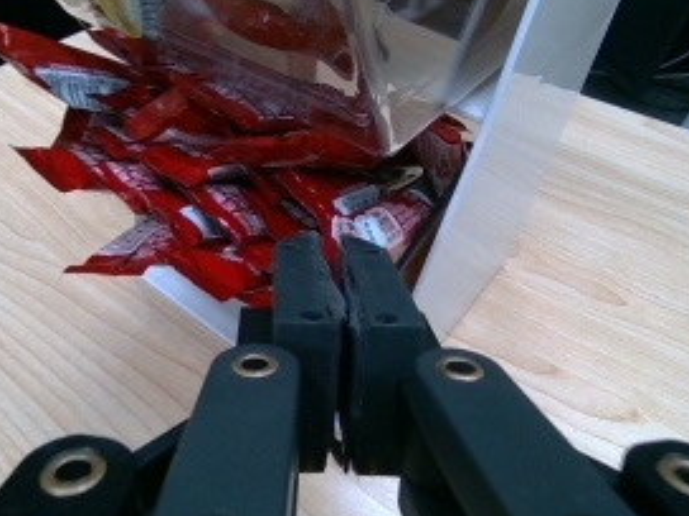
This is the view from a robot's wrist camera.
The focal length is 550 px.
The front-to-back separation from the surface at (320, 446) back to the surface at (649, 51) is 1299 mm.
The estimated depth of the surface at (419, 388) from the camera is 72 mm.
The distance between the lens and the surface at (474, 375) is 74 mm.
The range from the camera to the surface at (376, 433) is 82 mm.
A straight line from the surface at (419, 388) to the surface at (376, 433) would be 14 mm long.
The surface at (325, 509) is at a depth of 195 mm.
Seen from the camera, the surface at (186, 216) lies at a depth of 157 mm.
